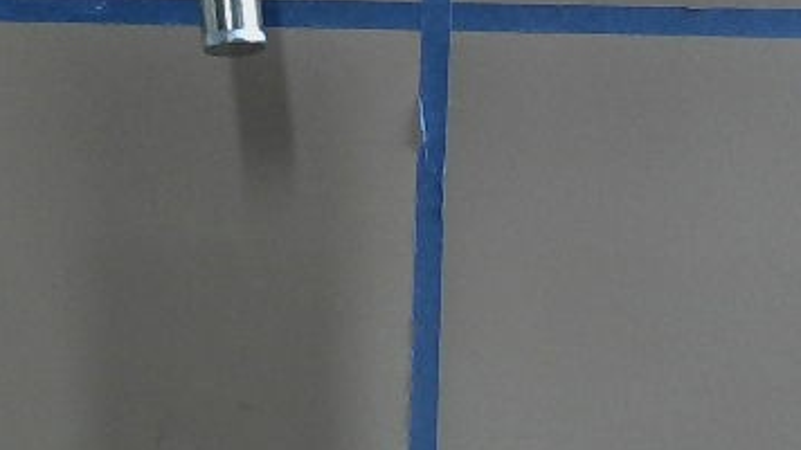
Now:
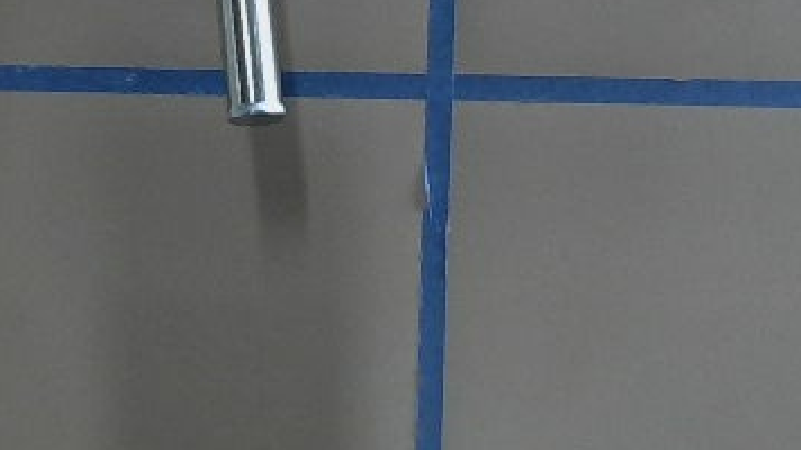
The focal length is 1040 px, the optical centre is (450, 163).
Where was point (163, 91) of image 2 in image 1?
[136, 20]
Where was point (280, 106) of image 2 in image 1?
[260, 34]
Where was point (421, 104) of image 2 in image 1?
[416, 35]
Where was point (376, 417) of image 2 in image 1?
[369, 371]
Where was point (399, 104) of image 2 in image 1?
[392, 35]
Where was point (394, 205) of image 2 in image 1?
[387, 145]
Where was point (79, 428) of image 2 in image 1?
[52, 382]
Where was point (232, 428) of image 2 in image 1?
[215, 382]
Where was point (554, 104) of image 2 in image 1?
[560, 35]
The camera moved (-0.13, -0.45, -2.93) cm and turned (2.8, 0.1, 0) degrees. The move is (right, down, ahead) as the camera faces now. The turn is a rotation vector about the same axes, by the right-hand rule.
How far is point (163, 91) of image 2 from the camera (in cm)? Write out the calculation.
Match in image 1: (136, 20)
Lens distortion: small
Corrected for the turn = (136, 20) rotated by (-2.8, -0.1, 0) degrees = (136, 71)
Parallax in x = 136 - 163 = -27 px
Pixels from centre = 136 - 450 = -314 px
Depth = (focal length · move right - pixels from centre · move ahead) / parallax = (1040 · (-0.13) - (-314) · (-2.93)) / (-27) = (-135.2 - 920.02) / (-27) = -1055.22 / (-27) = 39.1 cm
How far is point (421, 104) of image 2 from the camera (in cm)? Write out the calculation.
Match in image 1: (416, 35)
Lens distortion: small
Corrected for the turn = (416, 35) rotated by (-2.8, -0.1, 0) degrees = (414, 86)
Parallax in y = 86 - 104 = -18 px
Pixels from centre = 86 - 163 = -77 px
Depth = (focal length · move down - pixels from centre · move ahead) / parallax = (1040 · (-0.45) - (-77) · (-2.93)) / (-18) = (-468 - 225.61) / (-18) = -693.61 / (-18) = 38.5 cm
